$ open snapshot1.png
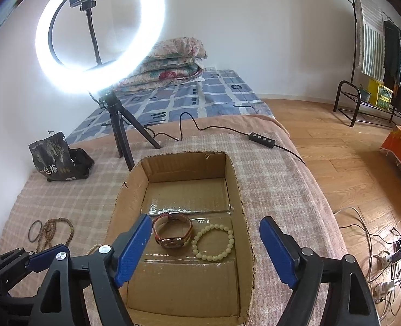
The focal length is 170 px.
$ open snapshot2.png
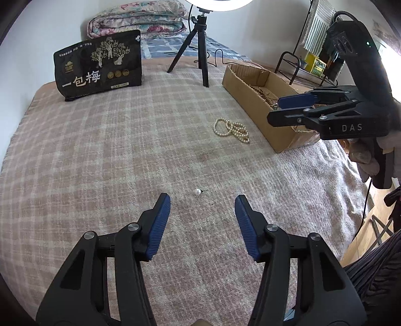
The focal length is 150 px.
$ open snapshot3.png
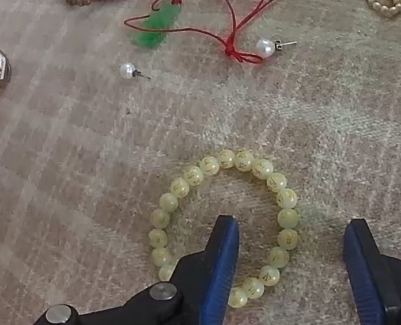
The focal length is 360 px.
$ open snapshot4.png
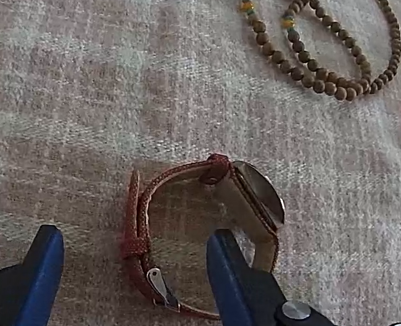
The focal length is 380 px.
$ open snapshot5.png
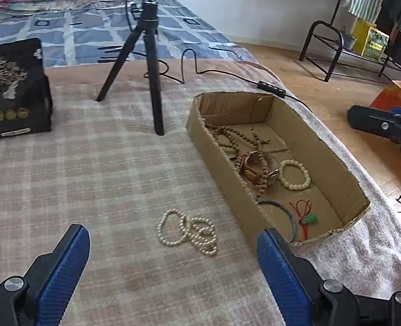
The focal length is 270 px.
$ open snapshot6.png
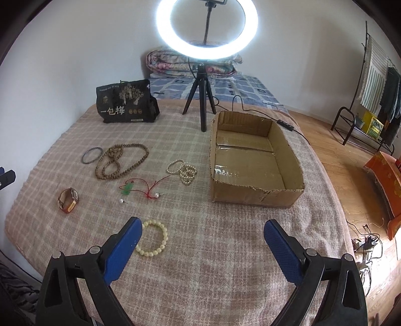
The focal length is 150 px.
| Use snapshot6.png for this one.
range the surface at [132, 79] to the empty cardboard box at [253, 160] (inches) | 42.5 |
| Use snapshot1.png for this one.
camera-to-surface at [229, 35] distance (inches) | 44.6 |
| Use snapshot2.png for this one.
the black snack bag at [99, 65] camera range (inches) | 10.1 |
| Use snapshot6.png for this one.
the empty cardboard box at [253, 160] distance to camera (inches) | 13.6 |
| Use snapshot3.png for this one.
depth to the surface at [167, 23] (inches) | 7.2 |
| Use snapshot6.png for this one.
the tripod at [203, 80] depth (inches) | 15.3 |
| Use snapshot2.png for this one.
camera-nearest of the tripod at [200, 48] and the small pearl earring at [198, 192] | small pearl earring |
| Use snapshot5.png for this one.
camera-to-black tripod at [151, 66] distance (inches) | 14.9 |
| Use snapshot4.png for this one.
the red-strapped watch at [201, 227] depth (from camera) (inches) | 5.7 |
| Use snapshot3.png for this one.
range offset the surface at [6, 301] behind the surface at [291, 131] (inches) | 0.9 |
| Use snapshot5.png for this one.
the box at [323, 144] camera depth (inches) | 15.1 |
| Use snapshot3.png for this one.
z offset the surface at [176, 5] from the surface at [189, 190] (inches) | 1.7 |
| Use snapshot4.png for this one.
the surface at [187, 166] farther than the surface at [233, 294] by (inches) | 1.6 |
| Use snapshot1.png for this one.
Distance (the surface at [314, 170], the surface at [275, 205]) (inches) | 26.5 |
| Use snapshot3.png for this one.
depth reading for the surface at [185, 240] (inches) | 5.4 |
